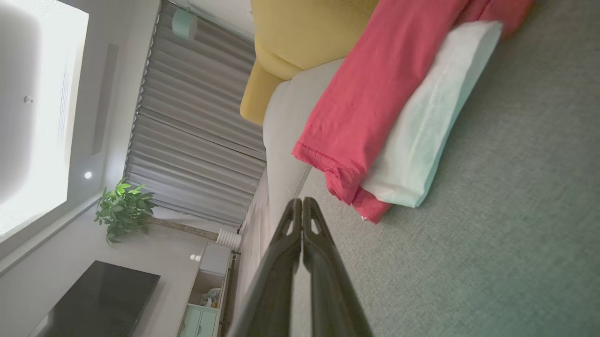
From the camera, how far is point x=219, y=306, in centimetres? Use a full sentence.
Point x=219, y=306 lies at roughly 240.0 centimetres from the camera.
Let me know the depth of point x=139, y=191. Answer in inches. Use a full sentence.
The estimated depth of point x=139, y=191 from the camera is 125.4 inches.
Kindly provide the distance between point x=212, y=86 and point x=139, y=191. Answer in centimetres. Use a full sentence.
Taking depth into account, point x=212, y=86 and point x=139, y=191 are 180.9 centimetres apart.
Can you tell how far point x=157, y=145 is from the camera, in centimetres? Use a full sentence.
The z-distance from the camera to point x=157, y=145 is 351.5 centimetres.
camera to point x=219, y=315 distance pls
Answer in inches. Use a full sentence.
Point x=219, y=315 lies at roughly 88.9 inches from the camera.
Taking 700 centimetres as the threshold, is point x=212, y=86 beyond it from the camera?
nope
